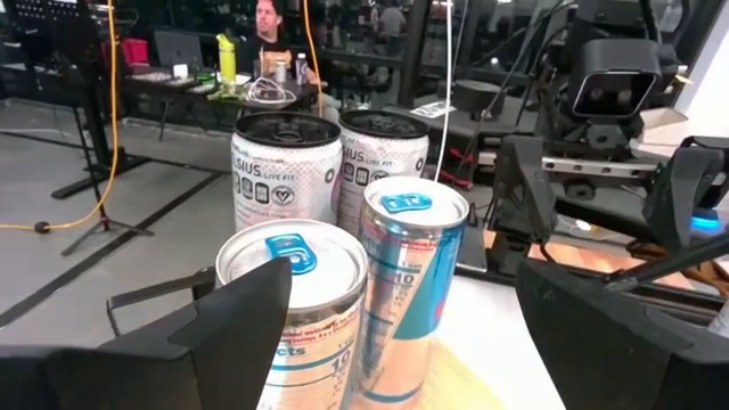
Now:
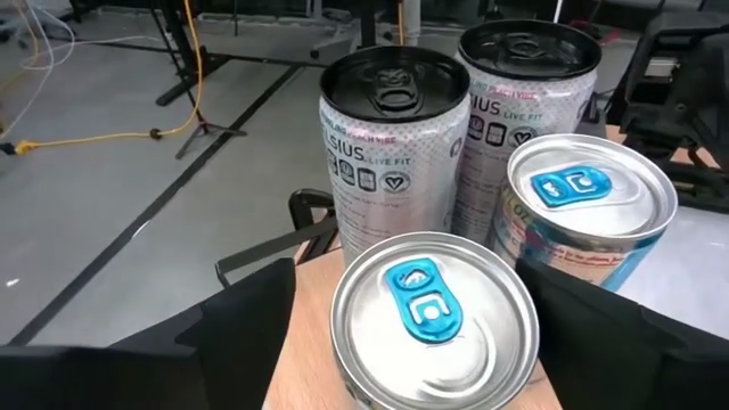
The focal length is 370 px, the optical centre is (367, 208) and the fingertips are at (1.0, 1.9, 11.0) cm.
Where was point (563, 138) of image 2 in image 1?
[406, 180]
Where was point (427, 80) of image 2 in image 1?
[312, 130]
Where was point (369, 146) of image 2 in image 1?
[265, 164]
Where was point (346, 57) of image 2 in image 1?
[257, 116]
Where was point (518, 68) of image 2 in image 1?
[375, 132]
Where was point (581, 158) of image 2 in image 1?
[415, 189]
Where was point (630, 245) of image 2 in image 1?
[439, 231]
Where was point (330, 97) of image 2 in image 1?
[243, 132]
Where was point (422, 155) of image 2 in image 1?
[303, 174]
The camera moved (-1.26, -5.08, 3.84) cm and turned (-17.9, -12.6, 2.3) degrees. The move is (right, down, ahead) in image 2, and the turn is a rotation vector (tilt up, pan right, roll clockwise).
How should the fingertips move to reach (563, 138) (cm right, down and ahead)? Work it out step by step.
In image 1: (406, 180)
Lens distortion: small
Without the rotation = (406, 180) rotated by (17.9, 12.6, -2.3) degrees = (495, 48)
Parallax in y = 48 - 138 = -90 px
Pixels from centre = 48 - 208 = -160 px
Depth = (focal length * move down - pixels from centre * move ahead) / parallax = (370 * (-5.08) - (-160) * 3.84) / (-90) = (-1879.6 - (-614.4)) / (-90) = -1265.2 / (-90) = 14.1 cm
Right of the camera = (x - centre x) * depth / focal length = (563 - 367) * 14.1 / 370 = 7.5 cm
Down from the camera = (y - centre y) * depth / focal length = (138 - 208) * 14.1 / 370 = -2.7 cm
From the fingertips = (right, down, depth) - fingertips = (7.5, -2.7, 14.1) - (1.0, 1.9, 11.0) = (6.5, -4.6, 3.1) cm
Is that point where the fingertips would close? no
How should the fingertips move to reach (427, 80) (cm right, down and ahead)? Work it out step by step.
In image 1: (312, 130)
Lens distortion: small
Without the rotation = (312, 130) rotated by (17.9, 12.6, -2.3) degrees = (387, -2)
Parallax in y = -2 - 80 = -82 px
Pixels from centre = -2 - 208 = -210 px
Depth = (focal length * move down - pixels from centre * move ahead) / parallax = (370 * (-5.08) - (-210) * 3.84) / (-82) = (-1879.6 - (-806.4)) / (-82) = -1073.2 / (-82) = 13.1 cm
Right of the camera = (x - centre x) * depth / focal length = (427 - 367) * 13.1 / 370 = 2.1 cm
Down from the camera = (y - centre y) * depth / focal length = (80 - 208) * 13.1 / 370 = -4.5 cm
From the fingertips = (right, down, depth) - fingertips = (2.1, -4.5, 13.1) - (1.0, 1.9, 11.0) = (1.1, -6.4, 2.1) cm
Is that point where the fingertips would close? no
